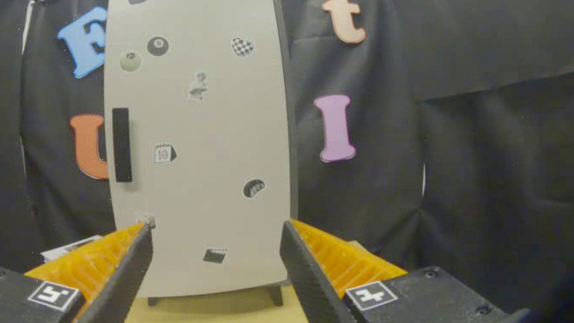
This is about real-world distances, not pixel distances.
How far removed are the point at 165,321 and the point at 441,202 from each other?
3.769 feet

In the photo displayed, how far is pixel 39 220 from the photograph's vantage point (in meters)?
0.887

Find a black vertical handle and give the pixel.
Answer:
[121, 145]

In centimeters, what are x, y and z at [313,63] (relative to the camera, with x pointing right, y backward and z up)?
(12.7, -110.4, 45.2)

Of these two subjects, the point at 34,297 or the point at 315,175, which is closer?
the point at 34,297

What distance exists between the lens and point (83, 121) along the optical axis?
35.31 inches

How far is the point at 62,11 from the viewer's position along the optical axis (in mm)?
782

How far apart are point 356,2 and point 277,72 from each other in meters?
0.901

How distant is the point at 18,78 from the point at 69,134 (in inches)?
15.67

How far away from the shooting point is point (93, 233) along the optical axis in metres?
0.957

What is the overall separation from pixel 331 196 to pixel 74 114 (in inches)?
45.72

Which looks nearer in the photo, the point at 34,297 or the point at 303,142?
the point at 34,297

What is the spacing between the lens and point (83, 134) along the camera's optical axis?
902 mm

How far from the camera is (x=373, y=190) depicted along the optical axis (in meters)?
1.231

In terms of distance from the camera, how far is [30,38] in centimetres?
73.7

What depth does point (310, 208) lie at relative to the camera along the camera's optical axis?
1199 millimetres

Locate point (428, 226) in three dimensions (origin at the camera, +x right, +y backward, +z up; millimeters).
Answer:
(699, -1202, -369)

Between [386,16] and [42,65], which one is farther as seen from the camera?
[386,16]

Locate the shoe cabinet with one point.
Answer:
(202,139)
